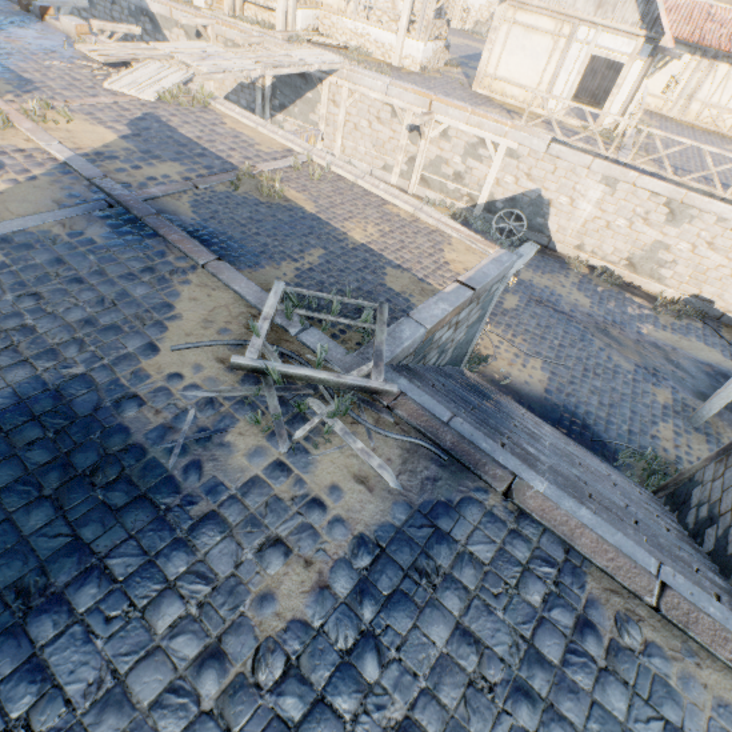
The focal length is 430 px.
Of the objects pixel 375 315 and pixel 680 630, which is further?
pixel 375 315

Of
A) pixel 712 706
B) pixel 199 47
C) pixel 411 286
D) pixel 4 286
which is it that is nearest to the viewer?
pixel 712 706

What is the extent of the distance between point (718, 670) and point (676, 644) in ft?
1.04

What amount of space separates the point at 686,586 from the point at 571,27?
17.7 m

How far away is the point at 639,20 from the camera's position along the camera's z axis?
13210 millimetres

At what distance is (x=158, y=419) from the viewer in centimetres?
406

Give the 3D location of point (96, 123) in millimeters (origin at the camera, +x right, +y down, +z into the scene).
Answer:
(-5270, -4769, 8222)

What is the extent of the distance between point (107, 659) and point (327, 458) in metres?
2.06

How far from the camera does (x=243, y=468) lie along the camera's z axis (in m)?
3.87

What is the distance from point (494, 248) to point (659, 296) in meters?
10.1

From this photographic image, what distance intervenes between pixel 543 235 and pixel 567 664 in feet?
48.6

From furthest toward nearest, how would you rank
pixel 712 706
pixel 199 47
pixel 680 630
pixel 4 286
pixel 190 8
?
pixel 190 8, pixel 199 47, pixel 4 286, pixel 680 630, pixel 712 706

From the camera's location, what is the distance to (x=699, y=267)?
13.5 metres

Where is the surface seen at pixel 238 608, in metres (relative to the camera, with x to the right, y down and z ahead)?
(-0.91, 1.72, 3.14)

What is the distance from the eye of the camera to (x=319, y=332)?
5179 mm

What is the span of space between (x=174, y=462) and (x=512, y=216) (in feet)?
48.6

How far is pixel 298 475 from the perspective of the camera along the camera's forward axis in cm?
392

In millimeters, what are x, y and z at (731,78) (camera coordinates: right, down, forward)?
(17190, -13564, 19186)

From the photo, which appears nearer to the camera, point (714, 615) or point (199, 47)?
point (714, 615)

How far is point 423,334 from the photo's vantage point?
572 centimetres

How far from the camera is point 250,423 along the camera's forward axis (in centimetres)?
418

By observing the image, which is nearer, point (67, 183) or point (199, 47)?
point (67, 183)

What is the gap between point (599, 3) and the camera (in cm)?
1343
